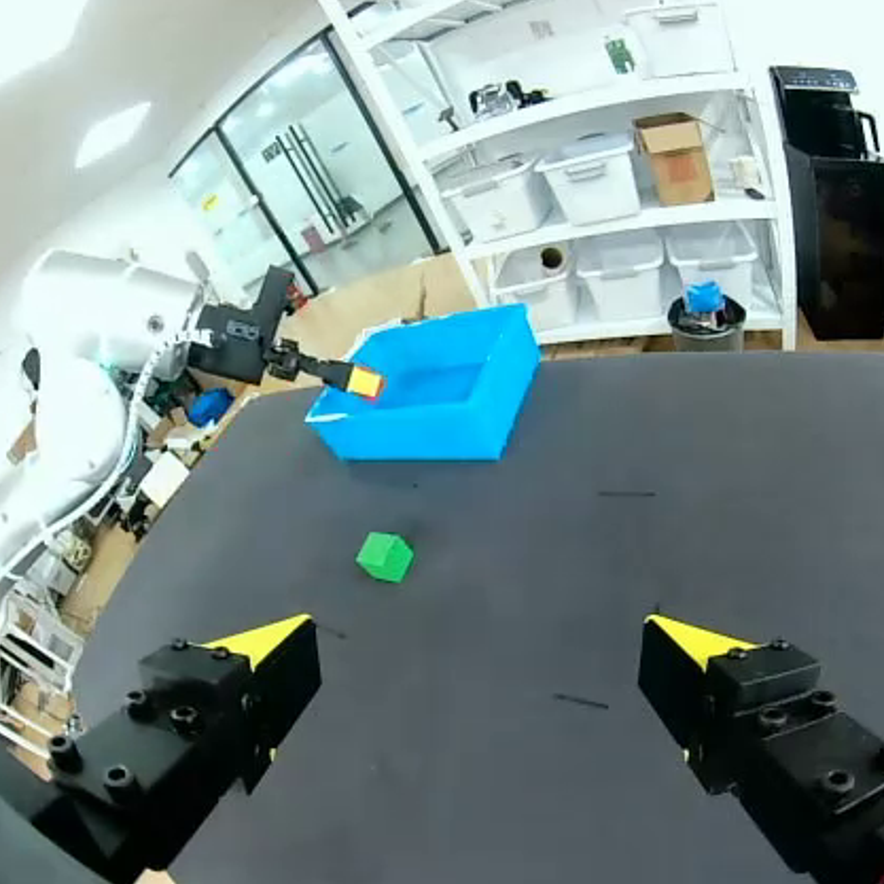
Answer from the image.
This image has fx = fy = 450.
What does the green cube measure across?
roughly 0.042 meters

what is distance of the green cube to the camera
roughly 0.347 meters

